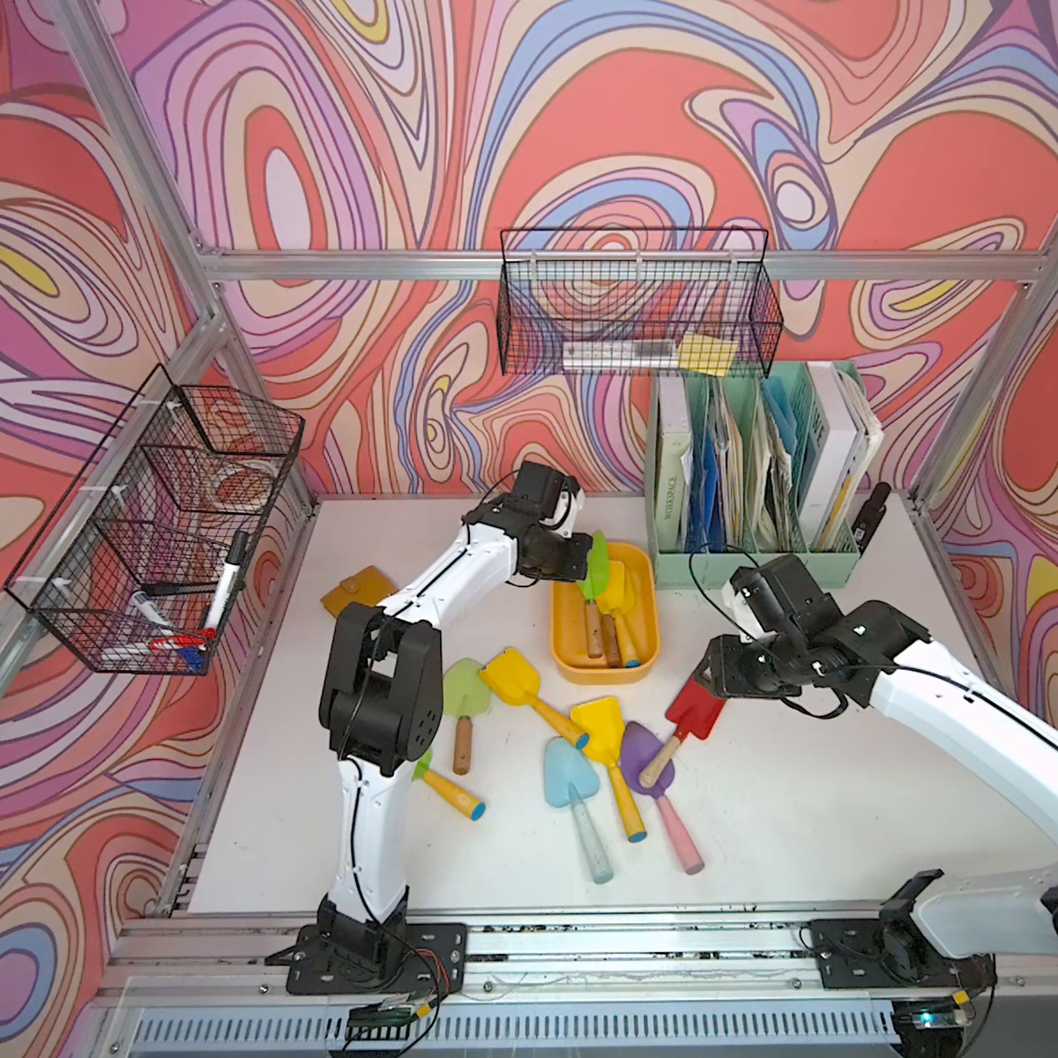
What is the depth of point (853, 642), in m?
0.543
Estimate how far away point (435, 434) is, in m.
1.163
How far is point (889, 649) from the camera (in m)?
0.532
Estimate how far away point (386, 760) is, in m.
0.564
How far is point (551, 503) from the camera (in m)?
0.814
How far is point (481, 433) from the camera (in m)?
1.163
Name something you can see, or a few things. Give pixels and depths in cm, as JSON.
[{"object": "black stapler", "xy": [873, 510], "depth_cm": 117.1}, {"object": "white book in organizer", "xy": [845, 461], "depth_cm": 98.7}]
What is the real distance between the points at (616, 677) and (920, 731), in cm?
51.6
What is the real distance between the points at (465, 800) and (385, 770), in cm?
29.6
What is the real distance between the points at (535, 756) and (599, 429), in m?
0.577
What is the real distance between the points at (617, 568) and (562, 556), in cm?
23.3
